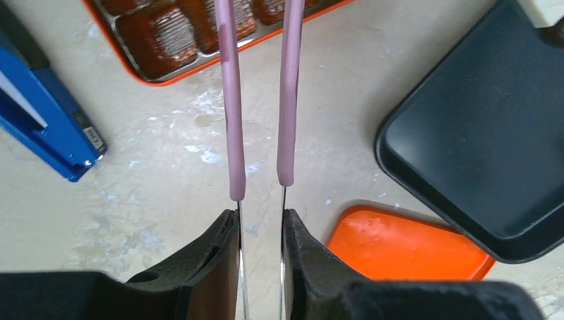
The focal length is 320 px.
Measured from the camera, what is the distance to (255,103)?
273mm

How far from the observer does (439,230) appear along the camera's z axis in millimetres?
329

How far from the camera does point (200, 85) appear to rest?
26.4 centimetres

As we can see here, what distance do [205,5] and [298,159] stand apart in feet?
0.492

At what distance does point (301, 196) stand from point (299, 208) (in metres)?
0.015

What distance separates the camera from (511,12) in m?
0.244

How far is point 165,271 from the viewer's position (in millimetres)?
75

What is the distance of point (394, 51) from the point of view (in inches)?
10.09

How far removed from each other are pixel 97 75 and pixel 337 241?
0.274m

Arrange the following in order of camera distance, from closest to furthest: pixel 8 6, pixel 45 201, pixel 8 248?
pixel 8 6 → pixel 45 201 → pixel 8 248

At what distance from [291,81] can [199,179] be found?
0.215 metres

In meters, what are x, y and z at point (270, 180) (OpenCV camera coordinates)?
(-0.012, 0.020, 0.307)

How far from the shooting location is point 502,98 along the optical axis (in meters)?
0.275

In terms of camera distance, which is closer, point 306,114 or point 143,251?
point 306,114

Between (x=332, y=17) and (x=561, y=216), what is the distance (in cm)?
31.0

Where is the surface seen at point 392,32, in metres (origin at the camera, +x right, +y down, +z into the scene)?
(0.088, -0.101, 0.250)

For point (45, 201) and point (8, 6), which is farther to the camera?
point (45, 201)

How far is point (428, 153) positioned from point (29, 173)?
0.381 meters

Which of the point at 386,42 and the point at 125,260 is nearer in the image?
the point at 386,42

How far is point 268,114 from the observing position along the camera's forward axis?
277 millimetres

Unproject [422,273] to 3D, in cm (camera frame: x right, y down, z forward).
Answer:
(16.3, 13.1, 36.2)

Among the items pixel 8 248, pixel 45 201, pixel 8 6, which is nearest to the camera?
pixel 8 6

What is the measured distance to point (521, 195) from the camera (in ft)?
1.051
